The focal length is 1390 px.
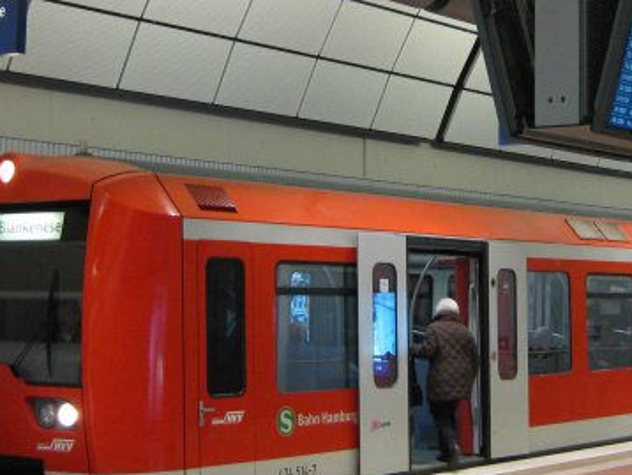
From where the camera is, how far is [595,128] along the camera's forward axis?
706 centimetres

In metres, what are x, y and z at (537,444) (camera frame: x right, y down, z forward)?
(2.27, 2.11, 14.17)

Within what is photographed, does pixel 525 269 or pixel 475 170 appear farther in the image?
pixel 475 170

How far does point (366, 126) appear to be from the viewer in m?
20.0

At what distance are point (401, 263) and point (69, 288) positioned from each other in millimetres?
3355

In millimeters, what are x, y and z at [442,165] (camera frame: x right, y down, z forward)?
(1956, -1122, 21487)

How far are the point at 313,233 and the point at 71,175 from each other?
83.5 inches

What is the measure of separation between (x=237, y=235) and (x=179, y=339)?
3.39 ft

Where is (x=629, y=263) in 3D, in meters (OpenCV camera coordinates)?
(3.59, 0.31, 15.78)

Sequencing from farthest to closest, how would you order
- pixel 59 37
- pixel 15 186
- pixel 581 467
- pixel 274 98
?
1. pixel 274 98
2. pixel 59 37
3. pixel 581 467
4. pixel 15 186

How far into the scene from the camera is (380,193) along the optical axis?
41.2ft

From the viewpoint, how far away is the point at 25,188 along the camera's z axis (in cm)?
1052

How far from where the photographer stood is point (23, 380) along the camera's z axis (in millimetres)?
10072

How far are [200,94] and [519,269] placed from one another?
17.7 feet

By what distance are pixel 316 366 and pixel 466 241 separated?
255 centimetres

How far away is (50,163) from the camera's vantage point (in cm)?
1049

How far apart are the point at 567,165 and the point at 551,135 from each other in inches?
662

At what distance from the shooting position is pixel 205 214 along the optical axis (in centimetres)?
1040

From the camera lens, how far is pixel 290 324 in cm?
1106

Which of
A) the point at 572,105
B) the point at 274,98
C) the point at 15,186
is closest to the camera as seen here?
the point at 572,105

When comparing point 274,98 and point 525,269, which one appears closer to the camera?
point 525,269

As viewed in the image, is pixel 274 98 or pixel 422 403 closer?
pixel 422 403

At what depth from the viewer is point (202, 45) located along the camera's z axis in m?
17.2
